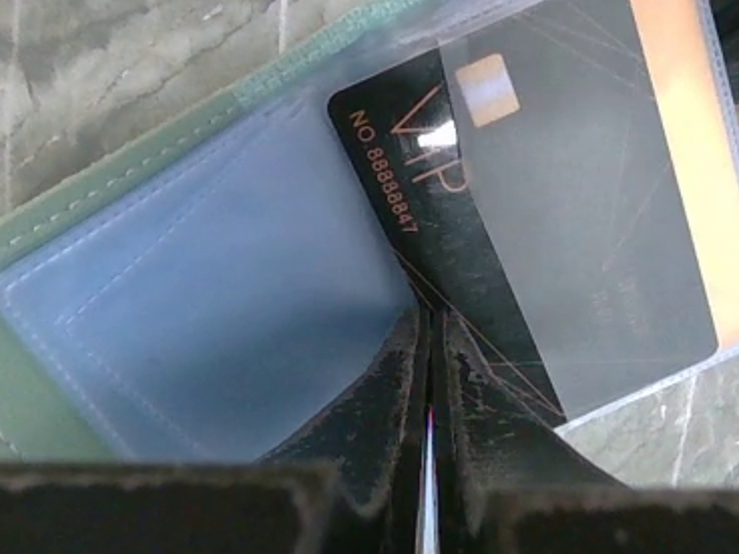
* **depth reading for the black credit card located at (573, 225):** 14.6 centimeters
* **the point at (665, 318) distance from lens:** 16.0 centimeters
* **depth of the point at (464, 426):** 9.1 centimeters
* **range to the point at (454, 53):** 13.0 centimeters
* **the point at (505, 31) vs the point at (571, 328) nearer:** the point at (505, 31)
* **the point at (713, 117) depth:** 14.3 centimeters
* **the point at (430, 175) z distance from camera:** 13.8 centimeters
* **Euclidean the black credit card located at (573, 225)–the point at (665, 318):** 3.2 centimeters
